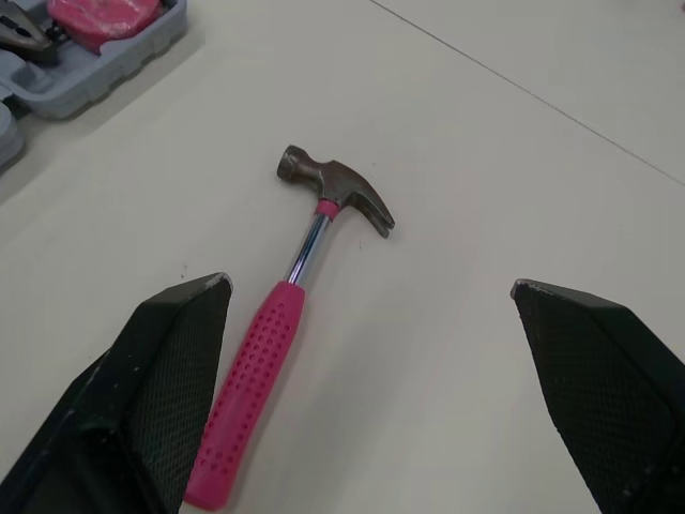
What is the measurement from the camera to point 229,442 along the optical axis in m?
0.174

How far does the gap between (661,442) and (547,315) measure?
1.27 inches

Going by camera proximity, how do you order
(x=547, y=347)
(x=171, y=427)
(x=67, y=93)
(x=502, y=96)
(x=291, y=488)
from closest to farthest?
(x=171, y=427) → (x=547, y=347) → (x=291, y=488) → (x=67, y=93) → (x=502, y=96)

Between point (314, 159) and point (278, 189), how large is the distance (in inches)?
1.20

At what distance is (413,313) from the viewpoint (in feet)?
0.726

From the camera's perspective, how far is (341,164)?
235 millimetres

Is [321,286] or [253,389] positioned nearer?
[253,389]

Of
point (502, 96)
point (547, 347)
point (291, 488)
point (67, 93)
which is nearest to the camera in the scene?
point (547, 347)

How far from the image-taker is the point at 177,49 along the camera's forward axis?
0.863 feet

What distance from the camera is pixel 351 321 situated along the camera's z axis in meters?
0.215

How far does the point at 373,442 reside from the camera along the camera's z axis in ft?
0.633

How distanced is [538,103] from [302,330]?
0.247 m

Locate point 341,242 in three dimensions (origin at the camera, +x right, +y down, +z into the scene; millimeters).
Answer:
(0, -10, 232)

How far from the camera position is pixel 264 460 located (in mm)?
184

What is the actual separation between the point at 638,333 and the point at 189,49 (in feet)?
0.942

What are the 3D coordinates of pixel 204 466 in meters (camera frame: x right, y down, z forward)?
(-0.055, 0.083, 0.168)

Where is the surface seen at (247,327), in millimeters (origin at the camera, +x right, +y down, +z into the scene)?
(-46, 33, 205)

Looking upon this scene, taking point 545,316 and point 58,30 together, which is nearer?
point 545,316

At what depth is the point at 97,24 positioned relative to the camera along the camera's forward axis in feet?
0.770

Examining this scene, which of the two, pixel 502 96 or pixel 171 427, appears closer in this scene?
pixel 171 427

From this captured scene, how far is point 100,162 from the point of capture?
0.226 m

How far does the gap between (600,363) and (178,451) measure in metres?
0.072

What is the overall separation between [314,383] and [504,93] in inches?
9.88
